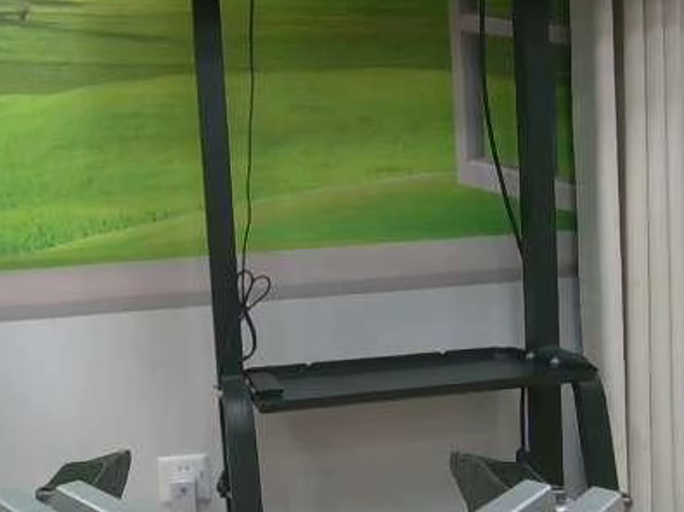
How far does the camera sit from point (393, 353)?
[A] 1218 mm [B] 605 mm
[A]

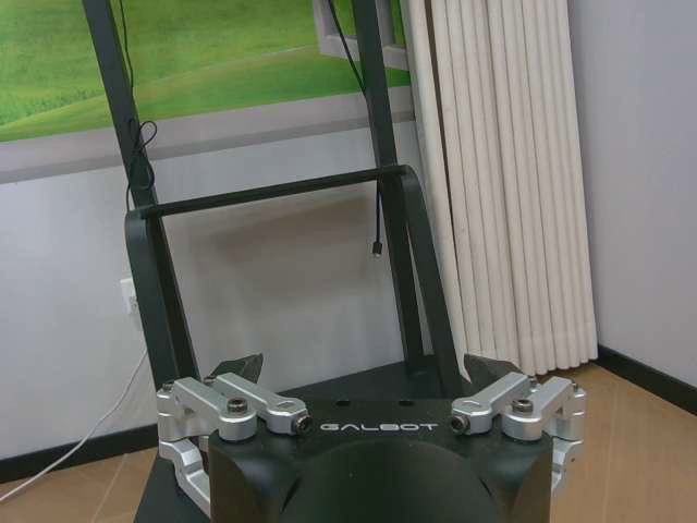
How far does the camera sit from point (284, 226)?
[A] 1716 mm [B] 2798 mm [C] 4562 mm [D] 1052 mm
[D]

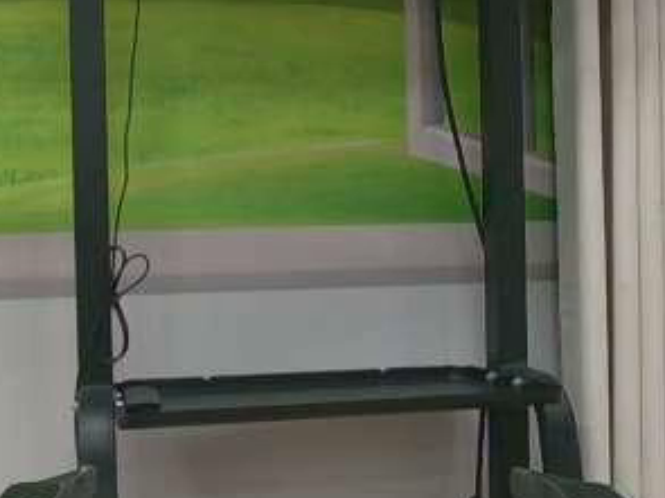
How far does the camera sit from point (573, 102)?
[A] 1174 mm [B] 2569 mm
[A]

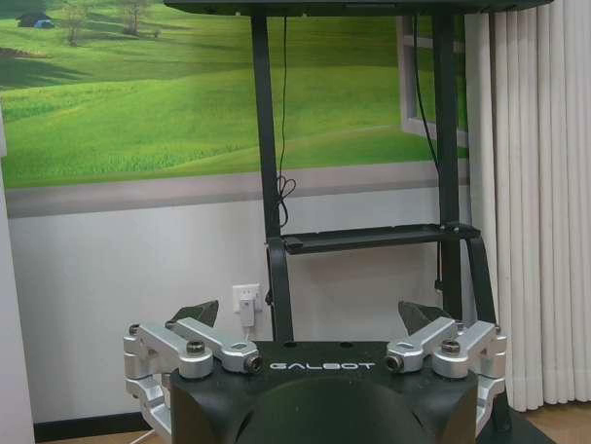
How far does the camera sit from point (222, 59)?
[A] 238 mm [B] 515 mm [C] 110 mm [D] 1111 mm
[D]

